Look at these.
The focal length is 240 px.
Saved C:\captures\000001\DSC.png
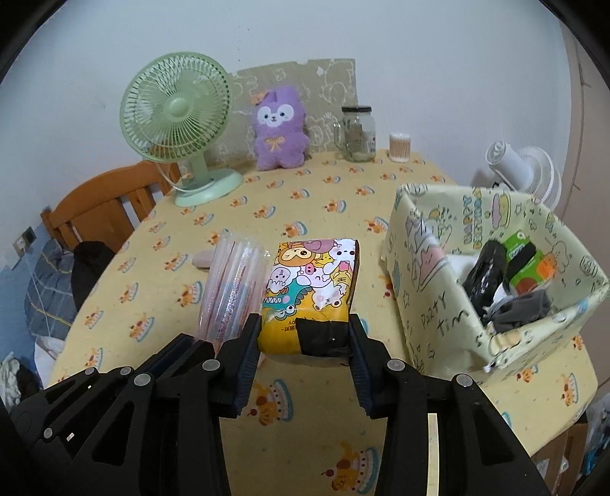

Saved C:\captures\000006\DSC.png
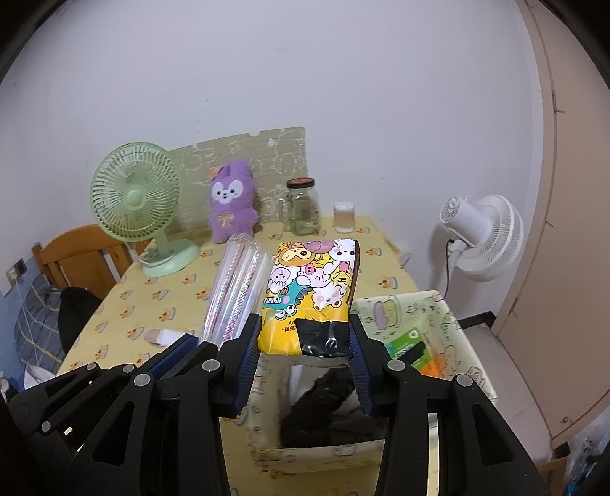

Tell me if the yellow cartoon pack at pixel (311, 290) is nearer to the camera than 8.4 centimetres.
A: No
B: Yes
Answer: A: No
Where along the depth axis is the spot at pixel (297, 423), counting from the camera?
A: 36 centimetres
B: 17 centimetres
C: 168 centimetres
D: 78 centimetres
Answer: B: 17 centimetres
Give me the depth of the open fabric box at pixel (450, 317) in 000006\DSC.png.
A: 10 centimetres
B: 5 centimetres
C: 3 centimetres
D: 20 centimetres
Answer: D: 20 centimetres
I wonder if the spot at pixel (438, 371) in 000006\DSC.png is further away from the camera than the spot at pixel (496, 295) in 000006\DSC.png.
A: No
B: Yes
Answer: A: No
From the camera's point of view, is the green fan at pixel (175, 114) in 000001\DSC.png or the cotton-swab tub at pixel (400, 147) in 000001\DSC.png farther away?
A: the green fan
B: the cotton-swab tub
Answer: B: the cotton-swab tub
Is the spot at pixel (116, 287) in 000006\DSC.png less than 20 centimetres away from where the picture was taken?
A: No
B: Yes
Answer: A: No
